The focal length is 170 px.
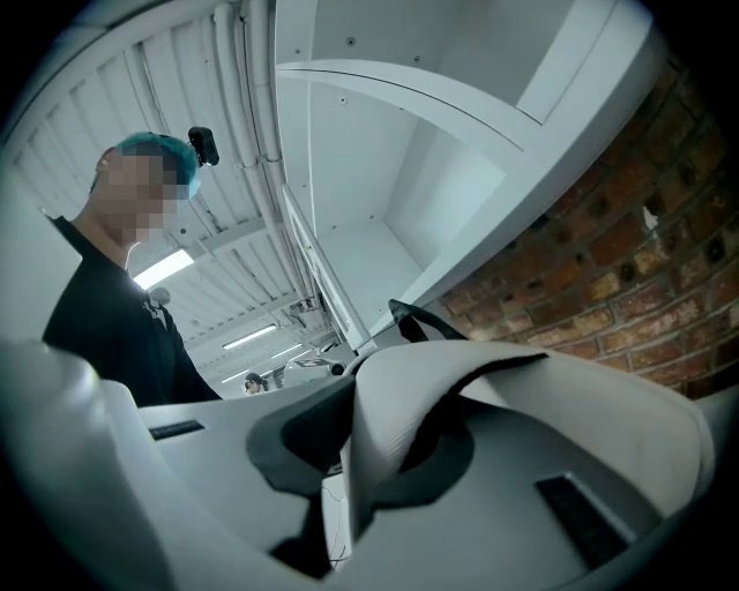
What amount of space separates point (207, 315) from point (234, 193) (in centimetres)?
234.6

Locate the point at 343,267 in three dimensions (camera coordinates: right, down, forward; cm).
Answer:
(-6.4, -6.4, 46.8)

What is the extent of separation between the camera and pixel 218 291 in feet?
7.10

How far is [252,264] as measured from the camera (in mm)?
2175

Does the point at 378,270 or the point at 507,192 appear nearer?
the point at 507,192

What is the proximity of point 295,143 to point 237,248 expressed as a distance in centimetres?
189.3

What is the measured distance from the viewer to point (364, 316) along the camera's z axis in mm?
421

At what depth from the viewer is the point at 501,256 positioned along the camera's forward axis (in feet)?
1.10

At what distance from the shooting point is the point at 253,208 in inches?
59.67

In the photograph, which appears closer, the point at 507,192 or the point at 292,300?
the point at 507,192

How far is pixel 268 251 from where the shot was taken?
214.6cm

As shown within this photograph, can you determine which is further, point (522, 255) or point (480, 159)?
point (522, 255)

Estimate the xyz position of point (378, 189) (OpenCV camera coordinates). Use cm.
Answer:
(3.0, -27.6, 43.8)

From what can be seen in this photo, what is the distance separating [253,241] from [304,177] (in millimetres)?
1721

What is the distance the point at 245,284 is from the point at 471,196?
9.824ft

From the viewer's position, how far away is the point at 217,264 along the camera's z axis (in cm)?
180.1

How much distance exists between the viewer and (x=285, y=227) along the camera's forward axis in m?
1.55

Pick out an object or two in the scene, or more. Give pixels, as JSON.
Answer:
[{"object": "brick wall", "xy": [624, 267]}]
